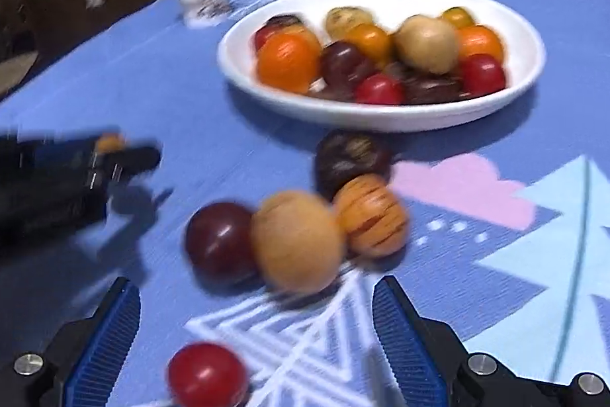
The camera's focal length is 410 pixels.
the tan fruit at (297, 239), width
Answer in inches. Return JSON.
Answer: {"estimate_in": 1.4}
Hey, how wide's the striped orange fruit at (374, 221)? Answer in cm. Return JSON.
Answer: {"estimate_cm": 2.7}
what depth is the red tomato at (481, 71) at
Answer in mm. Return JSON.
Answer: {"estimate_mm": 215}
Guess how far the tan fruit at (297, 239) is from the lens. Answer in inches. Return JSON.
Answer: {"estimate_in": 6.1}
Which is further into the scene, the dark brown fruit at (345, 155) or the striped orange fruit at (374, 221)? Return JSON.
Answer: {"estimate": "dark brown fruit"}
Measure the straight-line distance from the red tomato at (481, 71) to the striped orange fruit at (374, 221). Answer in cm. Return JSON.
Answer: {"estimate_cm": 13.0}
